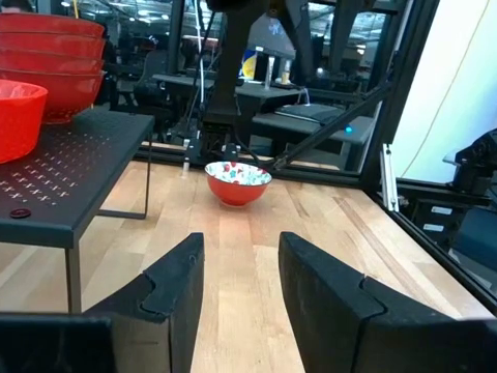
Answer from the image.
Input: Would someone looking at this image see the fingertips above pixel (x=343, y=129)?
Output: no
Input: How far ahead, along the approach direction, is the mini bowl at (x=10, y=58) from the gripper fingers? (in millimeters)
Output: 242 mm
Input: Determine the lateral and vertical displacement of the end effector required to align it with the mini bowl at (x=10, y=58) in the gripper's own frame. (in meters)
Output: left 0.196 m / up 0.065 m
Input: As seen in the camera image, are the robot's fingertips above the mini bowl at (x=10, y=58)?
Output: no
